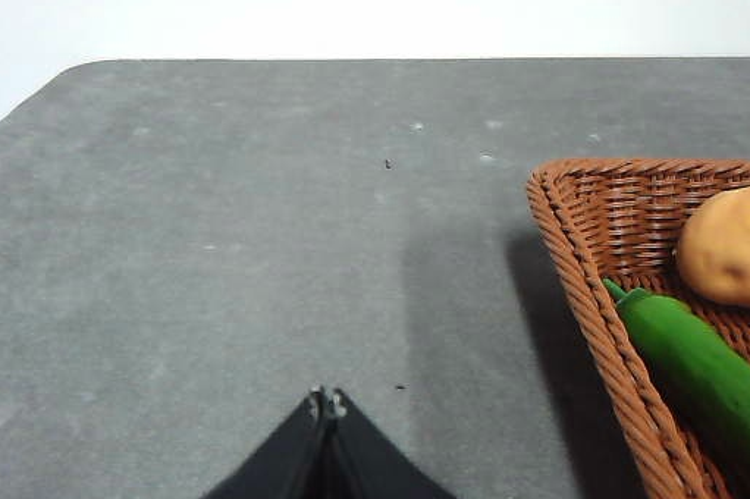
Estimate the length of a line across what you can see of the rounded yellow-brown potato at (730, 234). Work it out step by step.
Physical size ≈ 5.3 cm
Endpoints: (730, 191), (730, 303)
Size in pixels = 303 - 191 = 112 px
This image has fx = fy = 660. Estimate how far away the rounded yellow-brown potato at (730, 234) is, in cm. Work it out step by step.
Distance = focal length * physical size / size in pixels = 660 * 5.3 / 112 = 31.2 cm
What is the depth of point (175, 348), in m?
0.330
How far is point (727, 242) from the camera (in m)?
0.307
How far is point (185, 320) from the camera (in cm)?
34.8
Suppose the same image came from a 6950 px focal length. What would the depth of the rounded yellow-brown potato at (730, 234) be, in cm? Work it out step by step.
Distance = focal length * physical size / size in pixels = 6950 * 5.3 / 112 = 328.9 cm
